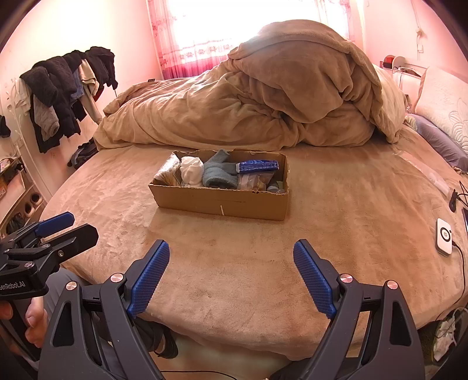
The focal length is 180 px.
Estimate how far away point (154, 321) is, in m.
0.24
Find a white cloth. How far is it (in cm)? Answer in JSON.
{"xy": [192, 171], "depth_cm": 32.2}
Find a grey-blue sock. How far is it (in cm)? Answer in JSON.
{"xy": [219, 172], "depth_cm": 32.2}
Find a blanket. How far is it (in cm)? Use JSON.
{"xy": [263, 102], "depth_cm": 47.5}
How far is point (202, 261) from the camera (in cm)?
26.8
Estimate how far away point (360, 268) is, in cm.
20.5
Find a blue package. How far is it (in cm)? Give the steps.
Position in the image: (257, 165)
Opposite edges: (236, 167), (278, 164)
Apparent size = √((278 - 236)² + (167 - 164)²) = 42 px
True size ≈ 7.7 cm
Distance from the camera = focal length × true size / apparent size = 180 × 7.7 / 42 = 33.0 cm
